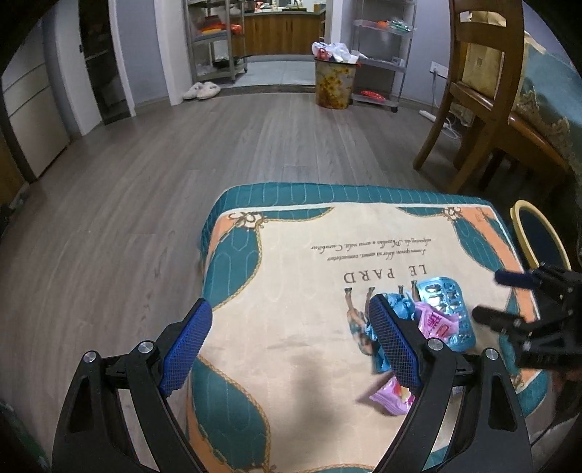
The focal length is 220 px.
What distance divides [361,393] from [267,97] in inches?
59.16

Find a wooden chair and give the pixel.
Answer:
[484, 109]

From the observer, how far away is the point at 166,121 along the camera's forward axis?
1067 millimetres

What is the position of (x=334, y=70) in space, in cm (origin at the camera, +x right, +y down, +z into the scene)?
(22.0, -87.5, 89.2)

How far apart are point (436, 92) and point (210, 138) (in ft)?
5.202

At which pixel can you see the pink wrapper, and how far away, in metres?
(437, 324), 0.179 metres

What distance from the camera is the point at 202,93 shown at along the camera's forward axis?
1.230 metres

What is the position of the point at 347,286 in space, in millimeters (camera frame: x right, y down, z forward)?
(59, 50, 232)

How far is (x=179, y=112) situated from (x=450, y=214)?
1.509 meters

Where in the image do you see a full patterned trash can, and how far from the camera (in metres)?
[333, 86], 0.973 metres

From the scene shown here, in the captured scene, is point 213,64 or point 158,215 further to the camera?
point 213,64

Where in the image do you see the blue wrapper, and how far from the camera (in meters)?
[400,306], 0.193 meters

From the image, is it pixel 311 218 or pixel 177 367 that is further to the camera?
pixel 311 218

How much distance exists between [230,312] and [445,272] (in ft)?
0.877

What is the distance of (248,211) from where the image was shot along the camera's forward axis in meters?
0.289

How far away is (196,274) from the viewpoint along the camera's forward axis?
0.489 m

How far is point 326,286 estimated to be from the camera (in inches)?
9.12

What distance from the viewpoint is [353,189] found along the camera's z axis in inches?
12.33

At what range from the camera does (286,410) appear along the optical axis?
15.5 centimetres

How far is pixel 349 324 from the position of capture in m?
0.207

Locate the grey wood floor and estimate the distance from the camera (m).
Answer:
(182, 146), 0.852 m
